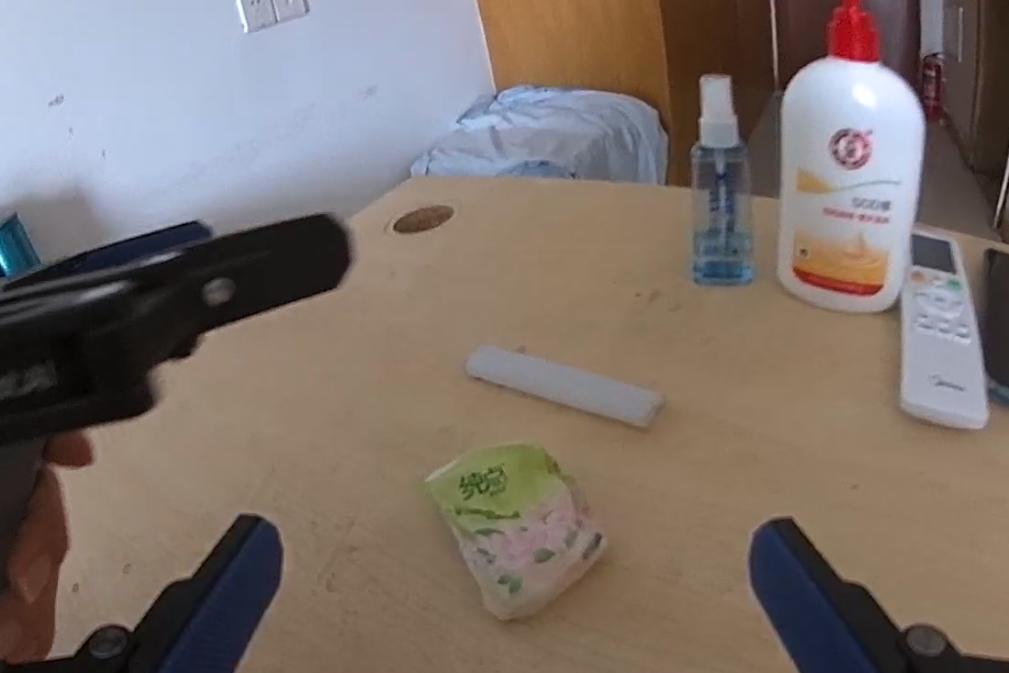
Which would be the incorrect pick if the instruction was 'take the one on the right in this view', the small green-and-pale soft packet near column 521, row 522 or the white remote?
The small green-and-pale soft packet
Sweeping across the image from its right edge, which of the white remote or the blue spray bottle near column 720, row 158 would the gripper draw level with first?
The white remote
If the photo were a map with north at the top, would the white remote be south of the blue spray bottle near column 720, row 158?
Yes
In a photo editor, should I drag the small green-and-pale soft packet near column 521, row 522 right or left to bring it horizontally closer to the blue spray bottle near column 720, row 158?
Right
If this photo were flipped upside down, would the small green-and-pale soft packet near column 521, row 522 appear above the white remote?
Yes
